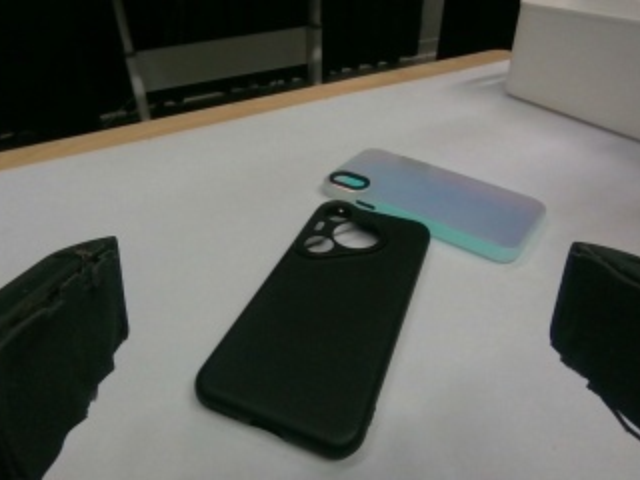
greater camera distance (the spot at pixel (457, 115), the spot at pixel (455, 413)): spot at pixel (457, 115)
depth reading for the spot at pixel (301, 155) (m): 0.383
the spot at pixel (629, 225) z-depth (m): 0.302
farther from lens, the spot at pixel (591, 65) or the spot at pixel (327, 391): spot at pixel (591, 65)
